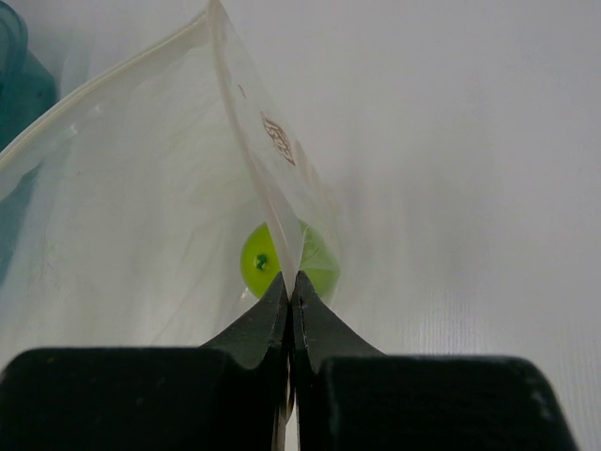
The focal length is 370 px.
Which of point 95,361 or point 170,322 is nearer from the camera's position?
point 95,361

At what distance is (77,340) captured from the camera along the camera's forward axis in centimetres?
36.9

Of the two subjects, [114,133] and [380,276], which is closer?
[380,276]

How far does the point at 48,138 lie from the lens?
43.0 centimetres

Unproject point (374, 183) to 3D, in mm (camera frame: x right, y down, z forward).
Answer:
(73, -44, 364)

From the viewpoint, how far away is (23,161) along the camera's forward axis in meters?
0.423

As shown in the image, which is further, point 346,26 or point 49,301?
point 346,26

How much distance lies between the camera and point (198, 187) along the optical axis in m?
0.393

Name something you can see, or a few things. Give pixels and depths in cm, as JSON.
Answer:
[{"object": "ball", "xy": [258, 263], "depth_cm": 29.9}, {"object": "plastic wall", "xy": [141, 207], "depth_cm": 39.4}]

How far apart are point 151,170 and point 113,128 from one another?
81 mm

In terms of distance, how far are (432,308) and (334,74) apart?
0.263m

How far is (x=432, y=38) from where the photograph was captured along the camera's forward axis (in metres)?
0.393

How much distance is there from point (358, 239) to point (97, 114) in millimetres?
346

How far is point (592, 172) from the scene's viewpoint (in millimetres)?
336

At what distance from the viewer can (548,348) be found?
1.007ft

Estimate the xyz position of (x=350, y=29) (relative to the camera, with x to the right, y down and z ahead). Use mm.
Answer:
(57, -224, 411)

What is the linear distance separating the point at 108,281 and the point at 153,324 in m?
0.070

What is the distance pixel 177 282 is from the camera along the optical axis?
368 millimetres
